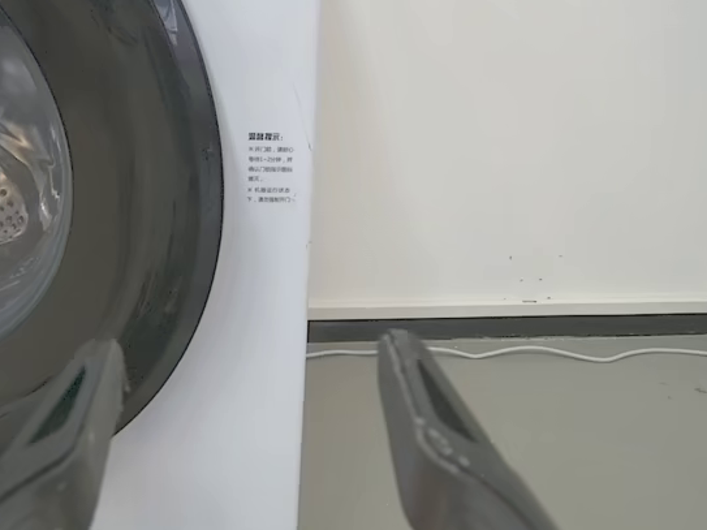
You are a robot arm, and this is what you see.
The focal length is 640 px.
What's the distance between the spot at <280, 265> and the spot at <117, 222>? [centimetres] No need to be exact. About 11 centimetres.
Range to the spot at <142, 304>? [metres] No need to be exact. Roughly 0.37 metres.
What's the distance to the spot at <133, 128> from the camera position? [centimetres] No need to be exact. That's 33 centimetres.
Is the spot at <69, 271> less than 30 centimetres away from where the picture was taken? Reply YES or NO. NO
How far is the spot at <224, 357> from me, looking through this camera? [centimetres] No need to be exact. It's 43 centimetres away.
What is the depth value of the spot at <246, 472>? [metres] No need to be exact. Somewhere near 0.48 metres.
